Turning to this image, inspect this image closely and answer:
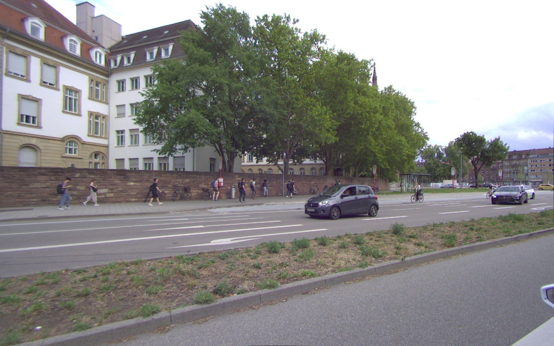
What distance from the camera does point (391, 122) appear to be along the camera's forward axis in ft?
119

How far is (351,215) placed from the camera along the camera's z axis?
12800 millimetres

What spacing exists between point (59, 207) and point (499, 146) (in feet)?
217

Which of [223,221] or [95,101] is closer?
[223,221]

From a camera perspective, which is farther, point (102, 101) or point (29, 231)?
point (102, 101)

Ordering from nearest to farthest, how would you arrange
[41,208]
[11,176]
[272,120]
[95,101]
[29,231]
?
[29,231] → [41,208] → [11,176] → [272,120] → [95,101]

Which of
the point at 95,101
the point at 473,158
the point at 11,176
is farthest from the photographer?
the point at 473,158

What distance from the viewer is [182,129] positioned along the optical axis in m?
21.8

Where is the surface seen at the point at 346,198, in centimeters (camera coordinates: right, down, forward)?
(299, 101, 1261)

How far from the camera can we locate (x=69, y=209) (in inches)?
576

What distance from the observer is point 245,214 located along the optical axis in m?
13.4

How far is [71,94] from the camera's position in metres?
32.8

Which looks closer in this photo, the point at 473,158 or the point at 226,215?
the point at 226,215

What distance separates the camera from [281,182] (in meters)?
29.8

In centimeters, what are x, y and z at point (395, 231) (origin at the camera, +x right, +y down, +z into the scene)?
(301, 140, 737)

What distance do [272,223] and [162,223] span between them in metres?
3.91

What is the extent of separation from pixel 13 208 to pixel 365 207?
58.3 ft

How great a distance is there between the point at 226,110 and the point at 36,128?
22950 mm

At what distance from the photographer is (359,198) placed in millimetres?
13108

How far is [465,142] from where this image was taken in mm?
55242

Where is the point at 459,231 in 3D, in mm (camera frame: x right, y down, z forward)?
(4788, 1448, 7542)

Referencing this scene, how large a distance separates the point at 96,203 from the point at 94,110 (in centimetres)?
2317

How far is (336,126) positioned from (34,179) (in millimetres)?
26089
